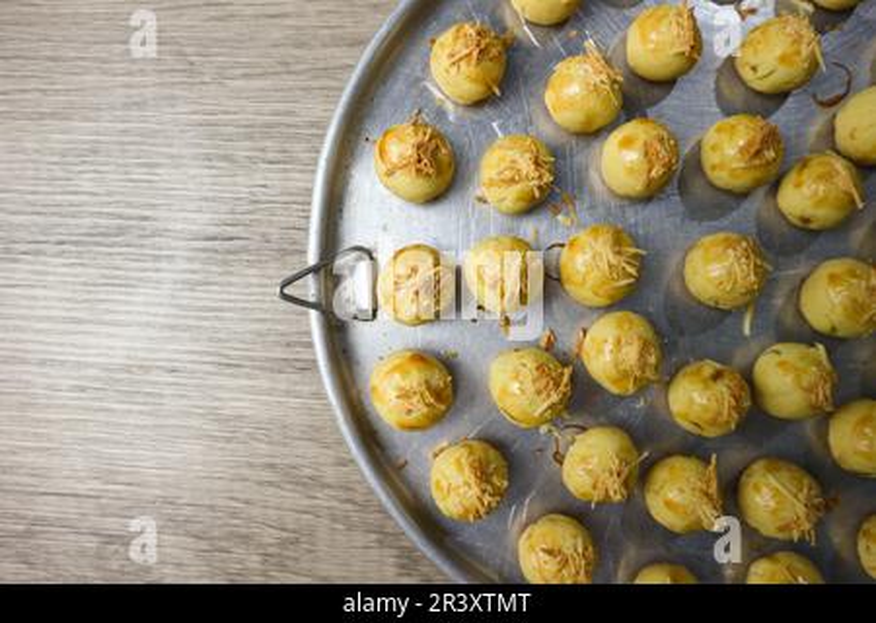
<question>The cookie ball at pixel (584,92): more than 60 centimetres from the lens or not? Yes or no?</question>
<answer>no</answer>
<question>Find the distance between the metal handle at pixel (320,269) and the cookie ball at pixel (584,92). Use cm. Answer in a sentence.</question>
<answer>As the crow flies, the metal handle at pixel (320,269) to the cookie ball at pixel (584,92) is 11.6 centimetres.</answer>
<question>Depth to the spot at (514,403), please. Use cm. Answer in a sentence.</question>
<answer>The distance between the lens and the spot at (514,403) is 36.3 centimetres.</answer>
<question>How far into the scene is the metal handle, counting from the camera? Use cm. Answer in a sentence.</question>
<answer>Relative to the camera, the metal handle sits at a depth of 37.9 centimetres.</answer>
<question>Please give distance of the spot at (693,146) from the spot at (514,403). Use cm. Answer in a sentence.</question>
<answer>The spot at (693,146) and the spot at (514,403) sit about 11.8 centimetres from each other.</answer>
